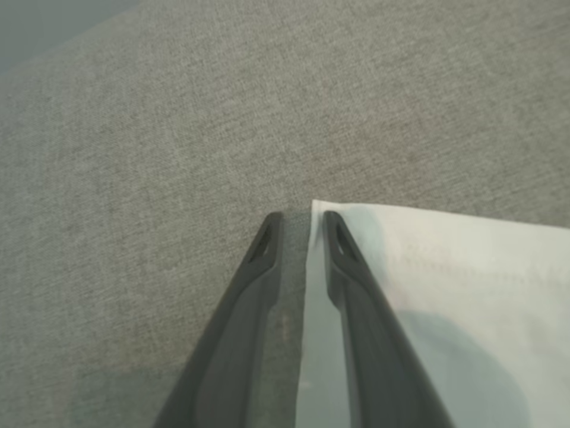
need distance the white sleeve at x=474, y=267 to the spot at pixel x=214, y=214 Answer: Around 3.2 inches, point to point.
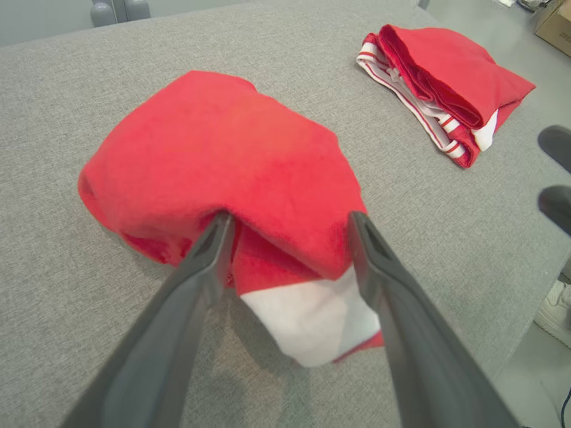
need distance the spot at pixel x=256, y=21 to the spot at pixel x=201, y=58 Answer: Around 4.3 inches, point to point.
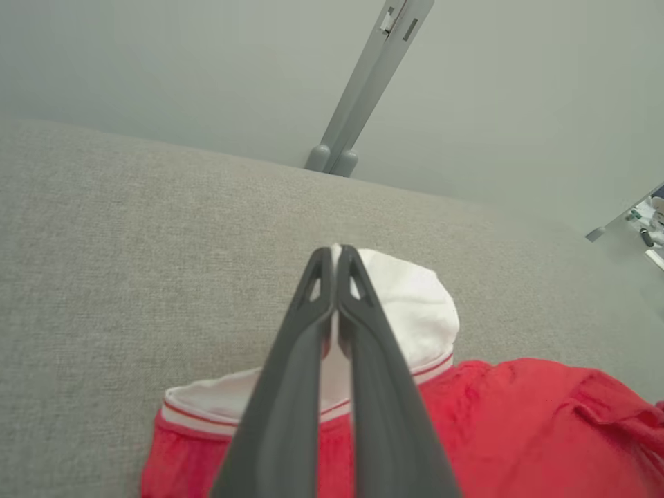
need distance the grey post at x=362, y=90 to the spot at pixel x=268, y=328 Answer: Around 20.6 inches, point to point.
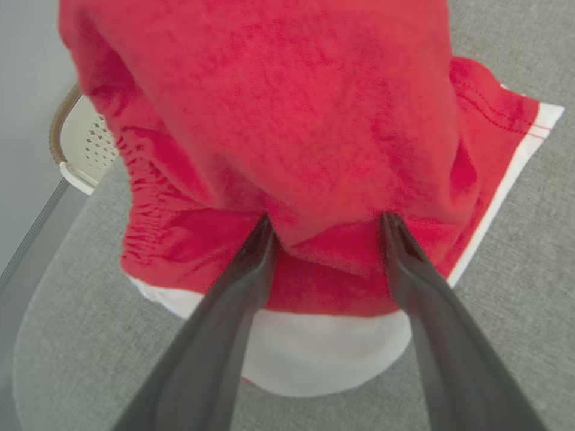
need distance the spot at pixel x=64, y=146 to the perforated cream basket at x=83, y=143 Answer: Around 1.0 inches, point to point.
